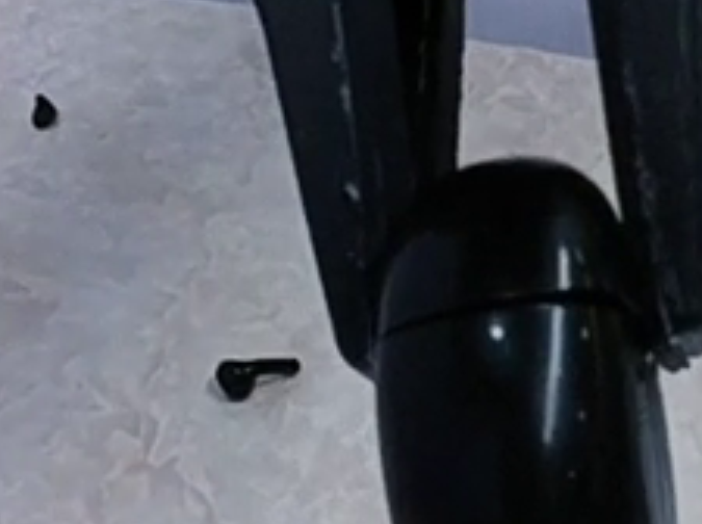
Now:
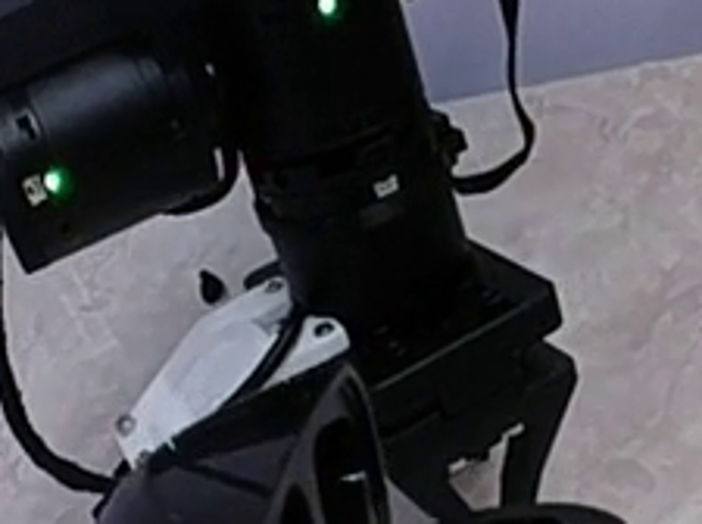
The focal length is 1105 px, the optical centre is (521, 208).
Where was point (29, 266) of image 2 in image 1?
moved
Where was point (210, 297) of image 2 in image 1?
[41, 123]
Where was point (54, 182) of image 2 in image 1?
moved
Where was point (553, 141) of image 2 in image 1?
hidden
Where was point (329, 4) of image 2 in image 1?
moved
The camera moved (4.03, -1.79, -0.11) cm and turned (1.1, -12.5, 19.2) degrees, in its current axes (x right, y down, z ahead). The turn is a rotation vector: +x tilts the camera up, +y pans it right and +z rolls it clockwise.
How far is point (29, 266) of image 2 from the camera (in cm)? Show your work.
Match in image 1: it moved, so can't triangulate
Estimated depth ~ 26.3 cm
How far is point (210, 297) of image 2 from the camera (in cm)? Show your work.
Match in image 1: (41, 123)
Lens distortion: too large to triangulate
Estimated depth ~ 58.9 cm
